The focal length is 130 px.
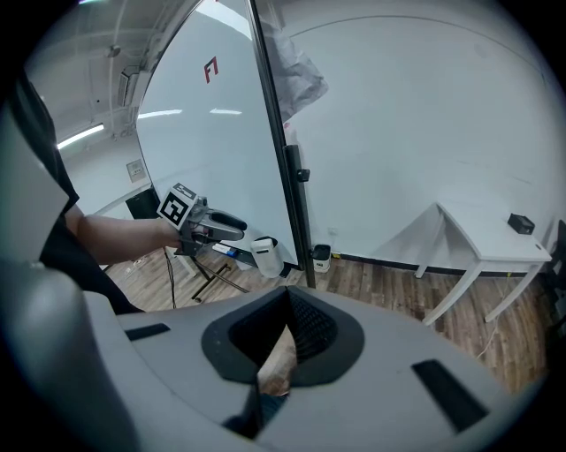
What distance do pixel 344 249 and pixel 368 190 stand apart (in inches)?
26.56

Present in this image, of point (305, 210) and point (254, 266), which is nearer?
point (305, 210)

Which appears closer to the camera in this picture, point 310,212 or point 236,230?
point 236,230

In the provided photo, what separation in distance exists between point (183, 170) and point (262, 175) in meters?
0.400

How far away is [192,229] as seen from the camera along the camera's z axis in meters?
0.253

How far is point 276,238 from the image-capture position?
37.3 cm

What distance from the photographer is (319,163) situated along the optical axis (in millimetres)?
1037

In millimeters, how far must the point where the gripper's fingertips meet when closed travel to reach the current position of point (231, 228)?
218

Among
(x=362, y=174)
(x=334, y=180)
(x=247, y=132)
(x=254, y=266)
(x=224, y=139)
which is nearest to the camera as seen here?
(x=247, y=132)

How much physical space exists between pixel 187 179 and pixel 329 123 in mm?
1000

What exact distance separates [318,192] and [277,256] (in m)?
0.947

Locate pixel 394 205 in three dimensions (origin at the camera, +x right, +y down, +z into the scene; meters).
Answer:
(0.891, -0.143, 0.903)

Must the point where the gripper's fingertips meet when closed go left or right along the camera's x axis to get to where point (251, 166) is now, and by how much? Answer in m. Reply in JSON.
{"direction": "left", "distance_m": 0.069}

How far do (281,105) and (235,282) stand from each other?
5.329 feet

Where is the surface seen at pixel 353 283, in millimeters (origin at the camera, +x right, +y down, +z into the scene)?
(652, 587, 1134)

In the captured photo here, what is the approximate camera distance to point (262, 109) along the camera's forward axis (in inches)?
8.11

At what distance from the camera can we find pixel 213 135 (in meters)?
0.285

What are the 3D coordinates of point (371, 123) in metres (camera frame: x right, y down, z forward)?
(0.605, -0.697, 0.705)

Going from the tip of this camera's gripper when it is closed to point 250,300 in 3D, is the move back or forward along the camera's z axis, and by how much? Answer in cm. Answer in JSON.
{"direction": "back", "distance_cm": 2.7}

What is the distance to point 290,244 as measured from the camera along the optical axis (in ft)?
1.180

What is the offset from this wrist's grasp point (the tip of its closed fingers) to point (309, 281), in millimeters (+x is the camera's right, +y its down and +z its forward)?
(85, 133, 293)

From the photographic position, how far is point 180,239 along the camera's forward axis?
254mm

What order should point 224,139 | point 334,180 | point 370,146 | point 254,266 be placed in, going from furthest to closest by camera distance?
point 334,180
point 370,146
point 254,266
point 224,139

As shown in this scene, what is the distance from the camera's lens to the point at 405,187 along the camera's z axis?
799 mm

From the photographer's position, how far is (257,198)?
1.071ft

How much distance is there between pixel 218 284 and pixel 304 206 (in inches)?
62.37

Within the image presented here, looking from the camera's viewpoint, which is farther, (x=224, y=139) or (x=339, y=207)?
(x=339, y=207)
